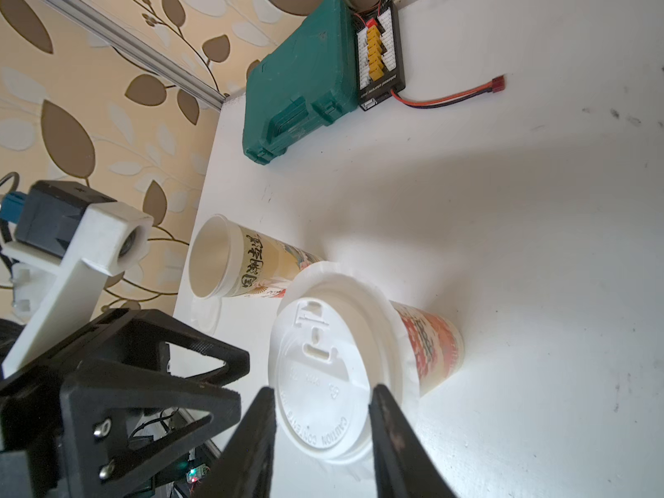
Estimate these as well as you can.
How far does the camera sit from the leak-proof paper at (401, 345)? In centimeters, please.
Around 15.2 centimeters.
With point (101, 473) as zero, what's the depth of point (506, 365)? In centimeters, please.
Around 12.4 centimeters.
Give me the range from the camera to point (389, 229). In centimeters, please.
Around 36.2 centimeters.
